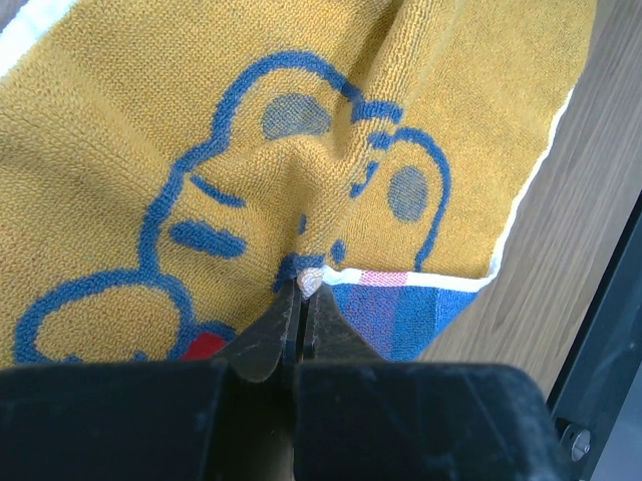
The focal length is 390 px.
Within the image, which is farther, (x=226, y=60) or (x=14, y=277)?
(x=226, y=60)

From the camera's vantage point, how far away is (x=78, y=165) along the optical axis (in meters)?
0.111

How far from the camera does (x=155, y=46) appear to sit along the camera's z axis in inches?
4.76

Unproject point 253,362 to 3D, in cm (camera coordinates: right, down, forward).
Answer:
(-1.4, 2.2, 7.5)

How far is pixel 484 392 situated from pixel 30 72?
129 mm

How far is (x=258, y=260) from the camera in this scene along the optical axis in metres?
0.142

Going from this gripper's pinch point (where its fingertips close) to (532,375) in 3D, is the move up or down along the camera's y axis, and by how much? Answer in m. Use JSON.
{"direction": "down", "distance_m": 0.079}

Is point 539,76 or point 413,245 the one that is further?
point 539,76

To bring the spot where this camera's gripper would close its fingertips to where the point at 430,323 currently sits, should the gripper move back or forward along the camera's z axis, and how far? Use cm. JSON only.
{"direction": "forward", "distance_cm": 4.5}

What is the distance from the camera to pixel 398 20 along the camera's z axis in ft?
0.485

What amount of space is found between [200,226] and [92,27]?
0.065 meters

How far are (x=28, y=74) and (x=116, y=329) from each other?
0.077 m

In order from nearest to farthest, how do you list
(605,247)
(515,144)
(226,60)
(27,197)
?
(27,197)
(226,60)
(515,144)
(605,247)

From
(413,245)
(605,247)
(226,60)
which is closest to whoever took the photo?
(226,60)

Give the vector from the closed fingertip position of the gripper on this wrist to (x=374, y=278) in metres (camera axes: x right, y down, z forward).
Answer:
(0.028, -0.002, 0.023)

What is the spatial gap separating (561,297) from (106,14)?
313 mm

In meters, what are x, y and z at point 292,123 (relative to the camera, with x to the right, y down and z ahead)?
(-0.012, -0.046, 0.146)

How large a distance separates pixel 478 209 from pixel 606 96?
0.149 m

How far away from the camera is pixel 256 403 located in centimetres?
4.8

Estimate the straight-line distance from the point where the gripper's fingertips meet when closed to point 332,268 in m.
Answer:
0.017

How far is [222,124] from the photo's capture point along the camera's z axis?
0.134 m

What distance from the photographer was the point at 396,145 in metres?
0.171

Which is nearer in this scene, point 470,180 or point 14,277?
point 14,277

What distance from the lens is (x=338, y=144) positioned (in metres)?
0.147

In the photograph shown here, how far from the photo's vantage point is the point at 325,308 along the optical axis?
0.113m

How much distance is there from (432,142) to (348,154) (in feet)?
0.194

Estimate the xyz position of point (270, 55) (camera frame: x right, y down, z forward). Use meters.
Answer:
(-0.019, -0.068, 0.138)
